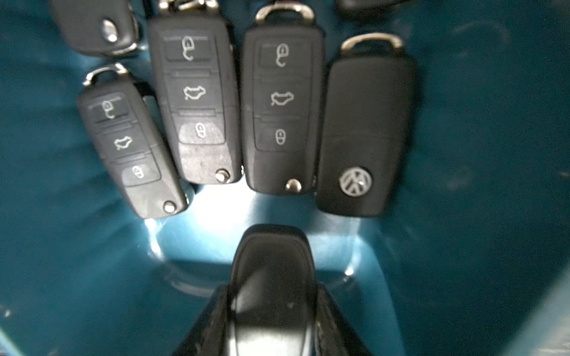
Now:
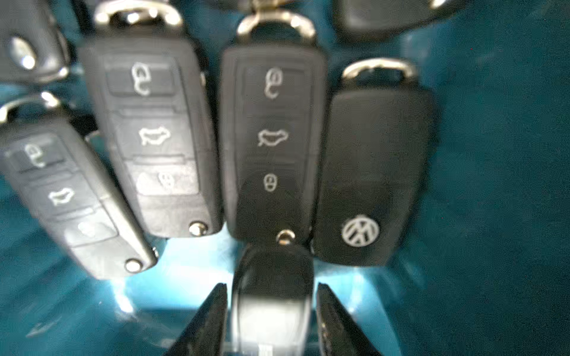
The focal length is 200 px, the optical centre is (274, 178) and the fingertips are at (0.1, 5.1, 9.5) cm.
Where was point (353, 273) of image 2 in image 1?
[354, 235]
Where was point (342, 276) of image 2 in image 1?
[343, 237]
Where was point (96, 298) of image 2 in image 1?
[135, 242]
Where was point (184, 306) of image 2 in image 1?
[204, 257]
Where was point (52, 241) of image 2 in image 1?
[112, 181]
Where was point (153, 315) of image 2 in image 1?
[177, 265]
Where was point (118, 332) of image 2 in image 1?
[149, 273]
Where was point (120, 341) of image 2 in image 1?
[151, 281]
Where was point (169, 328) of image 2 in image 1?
[188, 276]
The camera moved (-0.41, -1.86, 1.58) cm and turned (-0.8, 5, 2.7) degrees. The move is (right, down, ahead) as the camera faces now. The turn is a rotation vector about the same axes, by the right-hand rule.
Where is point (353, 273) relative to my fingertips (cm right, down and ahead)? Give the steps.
Match in image 1: (354, 235)
Lens distortion: small
Corrected for the turn = (354, 235) rotated by (0.8, -5, -2.7) degrees = (337, 227)
Disparity in y = 227 - 273 = -46 px
Pixels from centre = 227 - 178 = 49 px
Depth = (focal length × move down - pixels from centre × move ahead) / disparity = (200 × (-1.86) - 49 × 1.58) / (-46) = (-372 - 77.42) / (-46) = -449.42 / (-46) = 9.8 cm
Right of the camera ≈ 3.9 cm
Down from the camera ≈ 4.3 cm
From the fingertips = (right, down, depth) - fingertips = (3.9, 4.3, 9.8) - (0.1, 5.1, 9.5) = (3.8, -0.8, 0.3) cm
Would closing now pinch that exact spot? maybe
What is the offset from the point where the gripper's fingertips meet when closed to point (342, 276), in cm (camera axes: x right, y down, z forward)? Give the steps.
Match in image 1: (343, 237)
Lens distortion: small
Corrected for the turn = (343, 237) rotated by (0.8, -5, -2.7) degrees = (326, 230)
Disparity in y = 230 - 276 = -46 px
Pixels from centre = 230 - 178 = 52 px
Depth = (focal length × move down - pixels from centre × move ahead) / disparity = (200 × (-1.86) - 52 × 1.58) / (-46) = (-372 - 82.16) / (-46) = -454.16 / (-46) = 9.9 cm
Right of the camera ≈ 3.4 cm
Down from the camera ≈ 4.5 cm
From the fingertips = (right, down, depth) - fingertips = (3.4, 4.5, 9.9) - (0.1, 5.1, 9.5) = (3.3, -0.6, 0.4) cm
Would closing now pinch that exact spot? maybe
